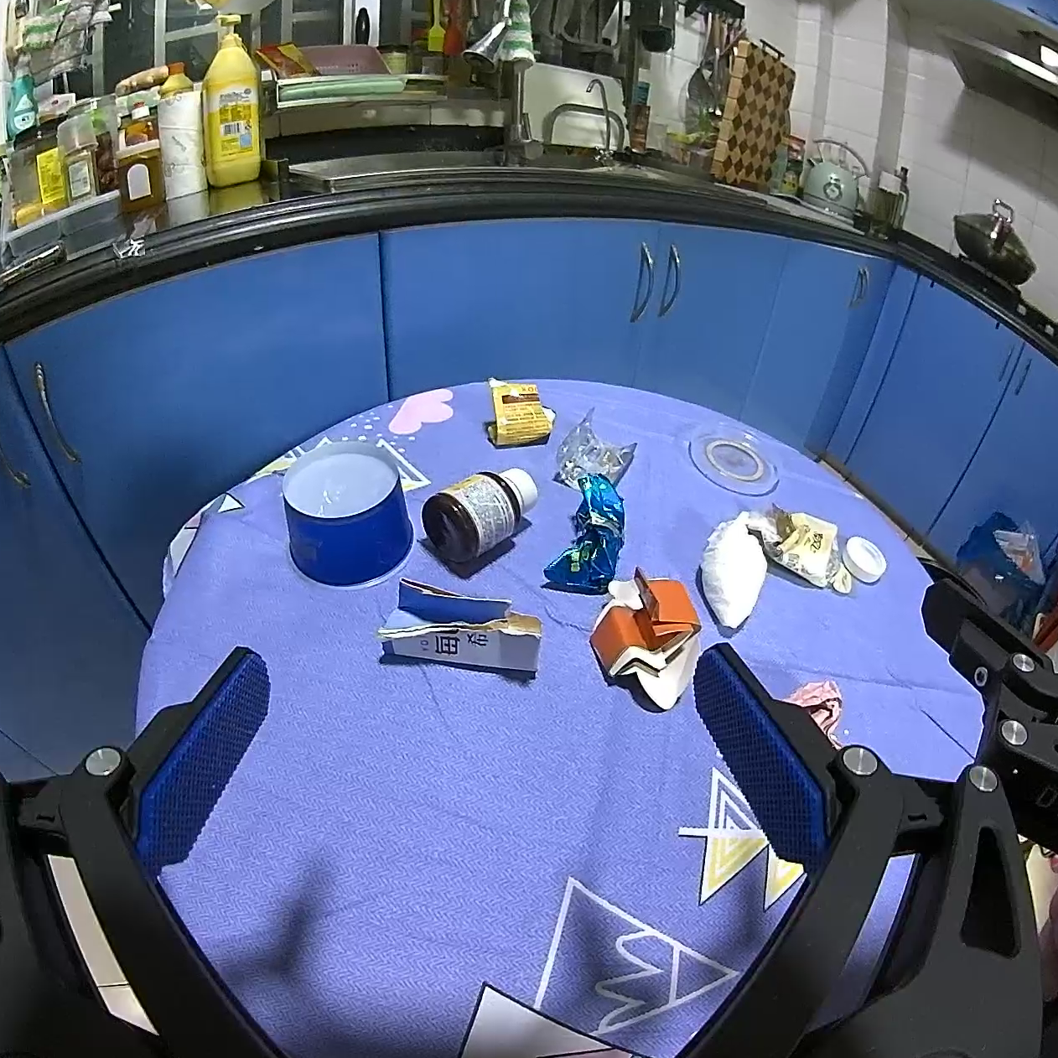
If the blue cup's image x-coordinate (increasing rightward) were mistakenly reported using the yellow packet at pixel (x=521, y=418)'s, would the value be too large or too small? too large
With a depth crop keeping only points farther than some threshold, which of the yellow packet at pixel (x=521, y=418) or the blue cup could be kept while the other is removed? the yellow packet
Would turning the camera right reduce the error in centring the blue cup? no
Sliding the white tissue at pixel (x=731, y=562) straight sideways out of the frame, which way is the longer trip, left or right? left
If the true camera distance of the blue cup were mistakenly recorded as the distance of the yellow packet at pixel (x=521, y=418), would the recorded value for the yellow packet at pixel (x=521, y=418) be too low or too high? too low
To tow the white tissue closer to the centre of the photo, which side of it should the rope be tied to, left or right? left
